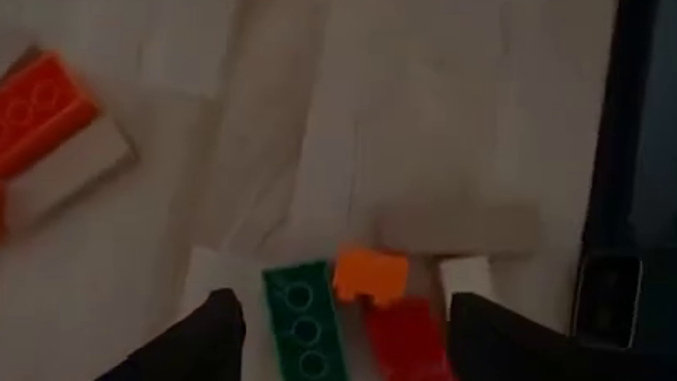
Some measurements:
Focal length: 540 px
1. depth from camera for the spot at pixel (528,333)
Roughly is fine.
0.09 meters
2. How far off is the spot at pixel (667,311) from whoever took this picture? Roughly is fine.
0.22 meters
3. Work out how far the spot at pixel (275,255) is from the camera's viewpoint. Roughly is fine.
0.27 meters
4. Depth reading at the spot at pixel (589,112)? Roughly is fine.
0.29 meters
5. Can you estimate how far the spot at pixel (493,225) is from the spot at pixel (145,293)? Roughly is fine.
0.18 meters
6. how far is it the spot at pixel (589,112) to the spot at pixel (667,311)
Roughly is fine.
0.11 meters
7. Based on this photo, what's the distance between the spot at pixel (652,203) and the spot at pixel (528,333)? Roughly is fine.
0.24 meters
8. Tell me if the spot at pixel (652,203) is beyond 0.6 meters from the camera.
no
